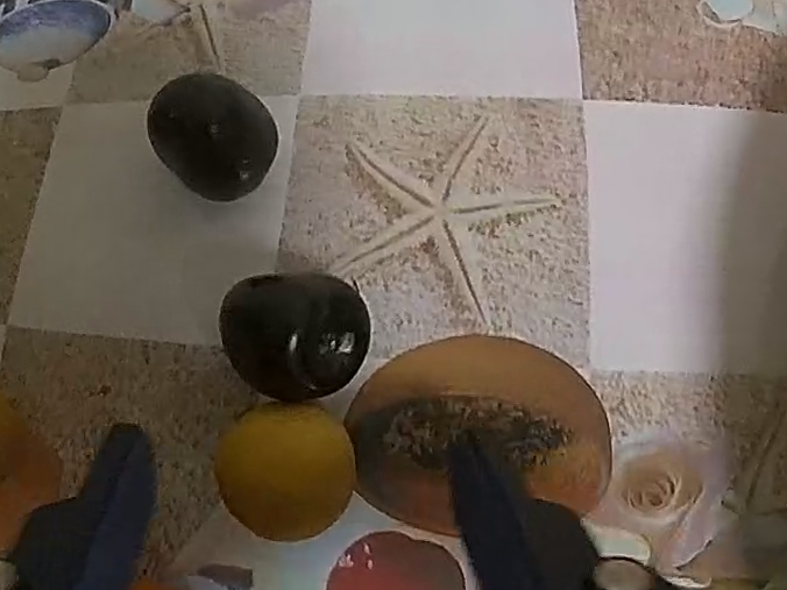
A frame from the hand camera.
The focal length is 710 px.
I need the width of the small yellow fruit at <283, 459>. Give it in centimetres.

2.5 cm

